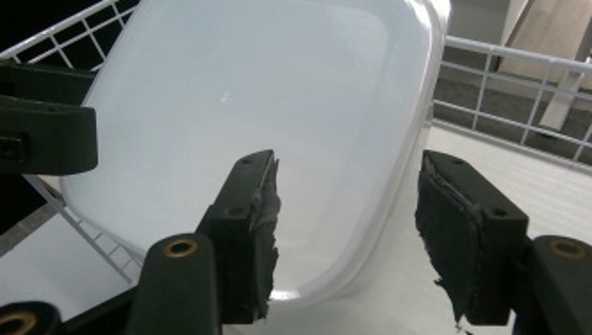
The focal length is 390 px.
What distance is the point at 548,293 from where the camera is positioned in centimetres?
5.9

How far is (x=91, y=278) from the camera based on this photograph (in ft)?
1.394

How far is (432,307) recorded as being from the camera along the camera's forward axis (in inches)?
5.96

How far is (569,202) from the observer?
172 millimetres

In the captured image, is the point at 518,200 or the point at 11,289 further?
the point at 11,289

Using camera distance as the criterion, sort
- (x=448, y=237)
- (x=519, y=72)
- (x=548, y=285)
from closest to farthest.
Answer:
(x=548, y=285) < (x=448, y=237) < (x=519, y=72)

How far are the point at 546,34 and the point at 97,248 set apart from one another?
2016mm

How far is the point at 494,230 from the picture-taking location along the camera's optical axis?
0.229 feet

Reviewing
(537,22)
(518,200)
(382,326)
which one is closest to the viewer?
(382,326)

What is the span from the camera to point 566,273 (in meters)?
0.060

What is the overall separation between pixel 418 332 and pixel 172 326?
121mm

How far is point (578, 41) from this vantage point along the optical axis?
163.0cm

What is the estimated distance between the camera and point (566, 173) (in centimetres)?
18.2

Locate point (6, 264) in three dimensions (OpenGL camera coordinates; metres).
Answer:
(-0.330, -0.111, -0.459)

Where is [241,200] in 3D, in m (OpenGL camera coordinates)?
(-0.011, -0.007, -0.078)

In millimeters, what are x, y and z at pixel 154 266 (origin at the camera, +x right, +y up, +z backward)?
(-22, -15, -62)

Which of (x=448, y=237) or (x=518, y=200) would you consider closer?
(x=448, y=237)

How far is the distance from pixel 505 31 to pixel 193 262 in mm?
1788

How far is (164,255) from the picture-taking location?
0.211 feet

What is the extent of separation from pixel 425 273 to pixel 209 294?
0.129 metres

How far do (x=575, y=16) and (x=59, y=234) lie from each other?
2223 mm

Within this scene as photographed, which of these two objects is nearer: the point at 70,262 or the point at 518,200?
the point at 518,200

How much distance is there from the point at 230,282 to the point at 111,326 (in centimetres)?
2.1
